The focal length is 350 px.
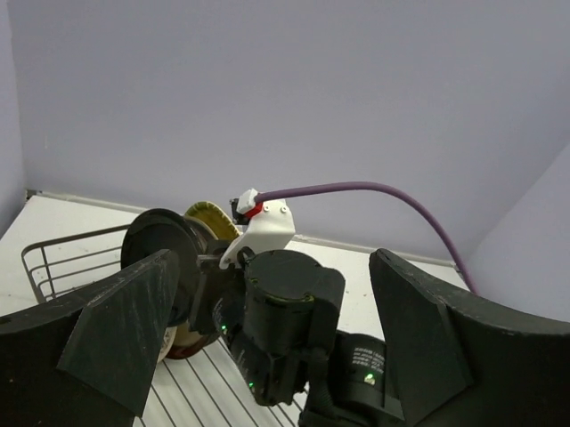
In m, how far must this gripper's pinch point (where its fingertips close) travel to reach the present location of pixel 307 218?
0.738

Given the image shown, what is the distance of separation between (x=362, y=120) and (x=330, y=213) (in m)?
0.250

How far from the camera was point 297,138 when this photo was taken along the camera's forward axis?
2.425ft

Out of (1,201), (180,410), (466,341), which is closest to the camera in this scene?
(466,341)

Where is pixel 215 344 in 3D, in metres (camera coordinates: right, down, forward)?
(-0.117, 0.204, 0.561)

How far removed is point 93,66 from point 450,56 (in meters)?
0.660

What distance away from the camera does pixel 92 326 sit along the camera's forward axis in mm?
85

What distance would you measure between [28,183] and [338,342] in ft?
2.393

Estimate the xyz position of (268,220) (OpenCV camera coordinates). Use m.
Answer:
(-0.017, 0.002, 0.307)

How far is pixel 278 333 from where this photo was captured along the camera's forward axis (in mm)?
235

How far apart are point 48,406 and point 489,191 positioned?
1043 millimetres

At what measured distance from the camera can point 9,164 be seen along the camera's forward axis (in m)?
0.613

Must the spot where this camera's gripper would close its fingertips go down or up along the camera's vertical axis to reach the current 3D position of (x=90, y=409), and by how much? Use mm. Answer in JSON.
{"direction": "down", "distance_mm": 31}

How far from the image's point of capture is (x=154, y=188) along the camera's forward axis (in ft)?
2.498

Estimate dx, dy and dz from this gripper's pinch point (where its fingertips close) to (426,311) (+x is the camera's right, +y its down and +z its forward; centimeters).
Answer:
(4.3, 0.9, -5.6)

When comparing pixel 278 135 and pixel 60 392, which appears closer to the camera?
pixel 60 392

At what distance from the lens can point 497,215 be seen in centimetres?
98.8

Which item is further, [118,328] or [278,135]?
[278,135]

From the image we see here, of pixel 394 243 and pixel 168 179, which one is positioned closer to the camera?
pixel 168 179

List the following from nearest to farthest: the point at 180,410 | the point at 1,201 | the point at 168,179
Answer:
1. the point at 180,410
2. the point at 1,201
3. the point at 168,179

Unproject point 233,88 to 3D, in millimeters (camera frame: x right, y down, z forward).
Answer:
(-101, -244, 653)

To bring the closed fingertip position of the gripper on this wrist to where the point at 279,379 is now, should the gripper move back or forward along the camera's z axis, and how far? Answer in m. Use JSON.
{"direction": "forward", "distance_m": 0.112}

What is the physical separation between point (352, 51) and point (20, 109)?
610 millimetres

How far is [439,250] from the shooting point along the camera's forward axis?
1.048m

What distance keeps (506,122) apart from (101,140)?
0.876 meters

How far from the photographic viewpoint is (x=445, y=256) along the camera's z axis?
3.509 ft

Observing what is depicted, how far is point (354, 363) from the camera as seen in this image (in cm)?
26.9
